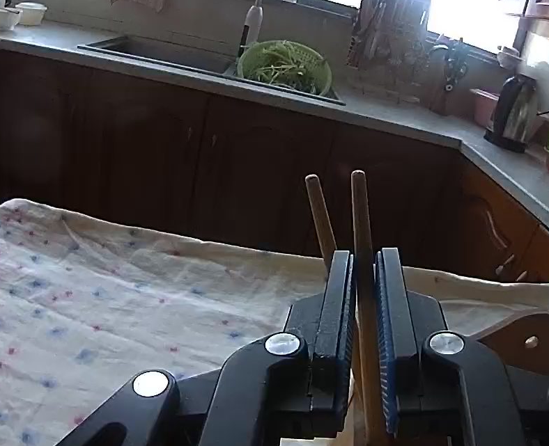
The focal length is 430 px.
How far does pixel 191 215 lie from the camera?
125.5 cm

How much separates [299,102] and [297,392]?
1.073 metres

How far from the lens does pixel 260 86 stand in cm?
114.6

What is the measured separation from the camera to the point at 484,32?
1649 millimetres

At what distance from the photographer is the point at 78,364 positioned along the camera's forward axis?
0.999 ft

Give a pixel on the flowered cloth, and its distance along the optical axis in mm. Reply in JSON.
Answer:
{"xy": [31, 323], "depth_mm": 324}

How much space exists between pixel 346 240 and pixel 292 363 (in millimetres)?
1219

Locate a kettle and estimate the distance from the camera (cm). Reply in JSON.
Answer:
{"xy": [512, 110], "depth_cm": 114.8}

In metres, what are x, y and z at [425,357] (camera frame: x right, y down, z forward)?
(0.029, 0.028, 0.080)

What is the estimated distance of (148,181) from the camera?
1208mm

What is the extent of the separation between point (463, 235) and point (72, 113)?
113.6cm

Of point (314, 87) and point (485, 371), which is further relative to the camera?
point (314, 87)

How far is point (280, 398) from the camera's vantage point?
78 millimetres

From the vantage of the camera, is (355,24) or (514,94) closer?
(514,94)

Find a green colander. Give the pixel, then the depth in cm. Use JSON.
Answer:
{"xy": [283, 65], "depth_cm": 132.1}

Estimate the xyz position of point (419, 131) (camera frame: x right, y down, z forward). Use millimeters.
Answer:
(399, -251, 1126)

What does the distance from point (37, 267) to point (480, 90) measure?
5.278ft

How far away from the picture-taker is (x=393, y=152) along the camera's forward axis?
1155mm

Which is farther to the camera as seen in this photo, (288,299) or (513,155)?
(513,155)

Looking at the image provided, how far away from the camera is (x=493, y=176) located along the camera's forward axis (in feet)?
3.098

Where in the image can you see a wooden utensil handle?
(358,204)

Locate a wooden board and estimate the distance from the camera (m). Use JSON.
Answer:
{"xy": [526, 337], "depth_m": 0.165}

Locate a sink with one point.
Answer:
(157, 48)
